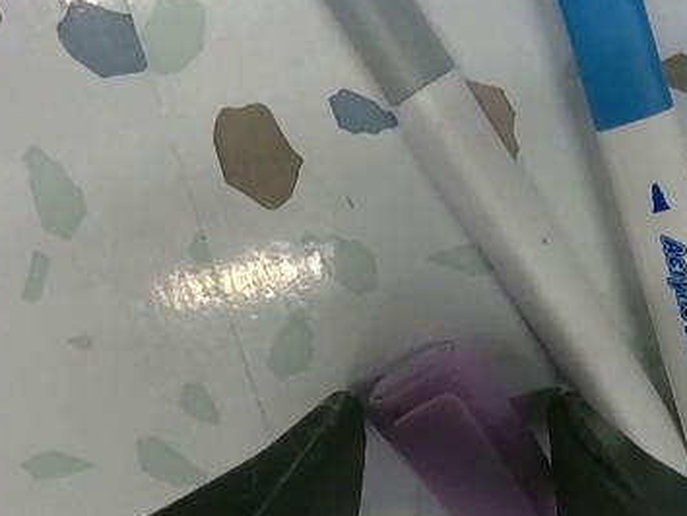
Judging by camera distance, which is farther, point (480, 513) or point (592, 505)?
point (480, 513)

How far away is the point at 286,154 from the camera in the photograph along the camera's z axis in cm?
14.2

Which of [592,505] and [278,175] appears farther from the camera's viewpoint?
[278,175]

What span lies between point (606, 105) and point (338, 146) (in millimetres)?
47

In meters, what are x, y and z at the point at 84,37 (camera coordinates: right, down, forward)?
(-0.044, -0.038, 0.143)

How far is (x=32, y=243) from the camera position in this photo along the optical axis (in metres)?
0.155

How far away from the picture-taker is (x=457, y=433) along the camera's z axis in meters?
0.125

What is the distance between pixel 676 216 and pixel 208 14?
8.6 cm

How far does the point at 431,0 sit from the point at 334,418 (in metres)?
0.071

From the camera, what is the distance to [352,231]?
0.143 m

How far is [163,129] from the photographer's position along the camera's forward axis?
0.475 feet

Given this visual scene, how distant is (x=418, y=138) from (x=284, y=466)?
6.3 cm

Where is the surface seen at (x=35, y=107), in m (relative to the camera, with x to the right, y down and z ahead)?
(-0.054, -0.027, 0.148)

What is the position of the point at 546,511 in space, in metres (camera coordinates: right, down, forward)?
(0.036, 0.045, 0.129)

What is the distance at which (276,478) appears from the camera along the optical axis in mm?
98

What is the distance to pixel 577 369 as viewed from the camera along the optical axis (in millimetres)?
140

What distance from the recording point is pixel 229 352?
15.4 centimetres

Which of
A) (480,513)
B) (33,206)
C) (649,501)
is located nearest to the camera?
(649,501)

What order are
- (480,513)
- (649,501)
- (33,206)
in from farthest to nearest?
1. (33,206)
2. (480,513)
3. (649,501)

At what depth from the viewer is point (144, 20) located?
0.140 m

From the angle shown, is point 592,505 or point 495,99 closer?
point 592,505

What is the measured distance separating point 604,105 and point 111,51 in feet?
0.280
